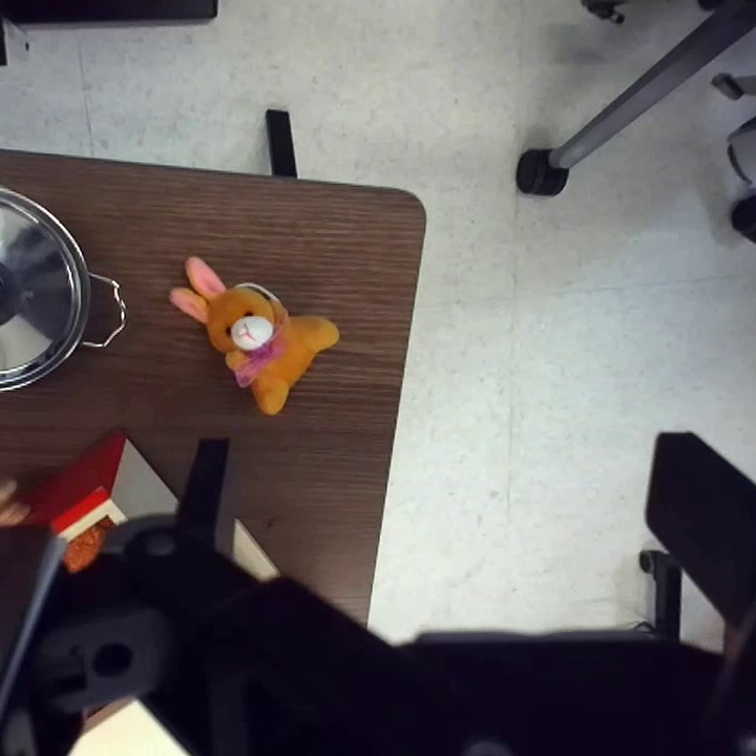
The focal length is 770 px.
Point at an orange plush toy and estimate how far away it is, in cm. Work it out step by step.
Location: (270, 342)
Endpoints: (186, 275), (303, 372)
Apparent span = sqrt((303 - 186)**2 + (372 - 275)**2) = 152 px
True span ~ 8.1 cm
Distance = focal length * true span / apparent span = 770 * 8.1 / 152 = 41.0 cm
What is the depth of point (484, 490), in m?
1.265
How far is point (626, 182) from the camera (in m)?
1.157
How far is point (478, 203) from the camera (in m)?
1.132
